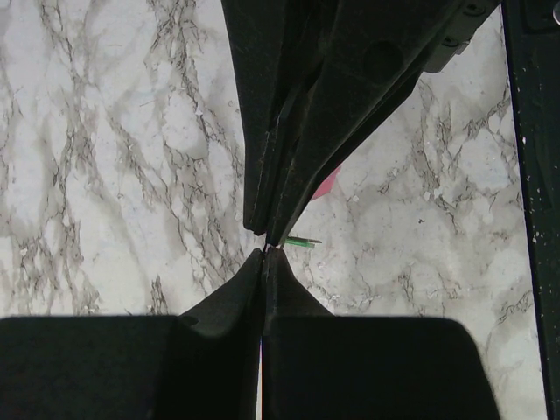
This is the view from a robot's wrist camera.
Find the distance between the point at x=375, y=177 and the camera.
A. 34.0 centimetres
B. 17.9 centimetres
A. 34.0 centimetres
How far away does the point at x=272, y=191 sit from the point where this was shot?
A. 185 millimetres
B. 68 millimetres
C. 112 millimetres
C. 112 millimetres
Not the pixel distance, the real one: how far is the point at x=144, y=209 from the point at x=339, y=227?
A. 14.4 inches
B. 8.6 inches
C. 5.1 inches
B. 8.6 inches
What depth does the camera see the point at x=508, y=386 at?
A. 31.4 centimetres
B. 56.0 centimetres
A. 31.4 centimetres
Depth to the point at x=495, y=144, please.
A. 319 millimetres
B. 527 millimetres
A. 319 millimetres
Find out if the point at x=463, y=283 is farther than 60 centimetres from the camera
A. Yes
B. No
B. No
